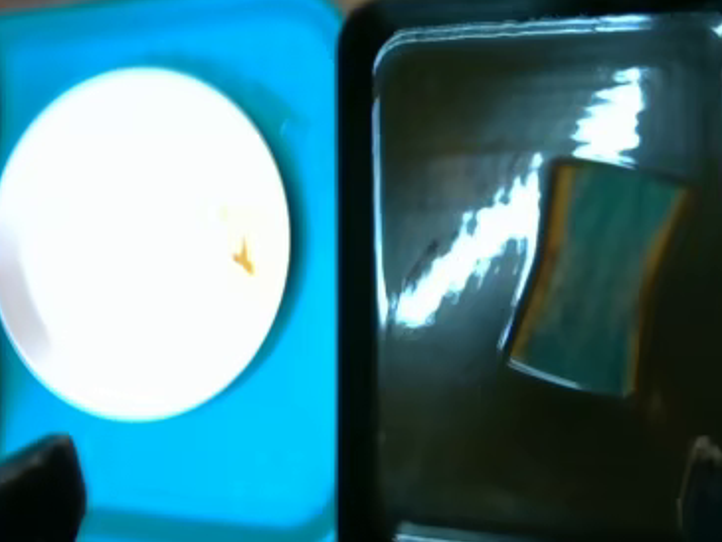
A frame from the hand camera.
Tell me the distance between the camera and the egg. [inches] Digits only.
not in view
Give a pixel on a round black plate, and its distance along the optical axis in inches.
not found
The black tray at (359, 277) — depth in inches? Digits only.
12.6
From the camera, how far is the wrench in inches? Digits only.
wrench not visible
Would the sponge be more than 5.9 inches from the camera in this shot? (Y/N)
Y
